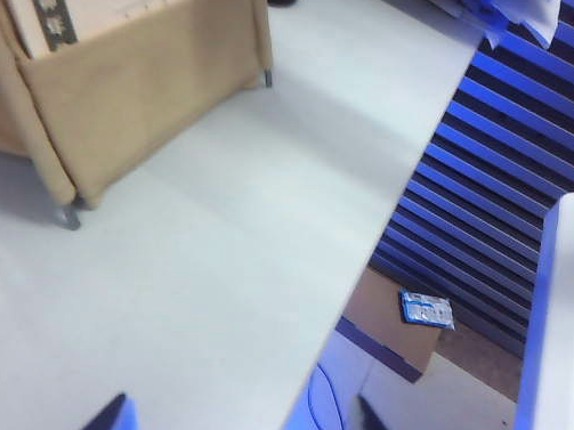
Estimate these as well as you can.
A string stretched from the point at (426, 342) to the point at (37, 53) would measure 1039 mm.
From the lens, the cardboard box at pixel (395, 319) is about 1140 mm away.
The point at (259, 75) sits 393 mm from the camera.
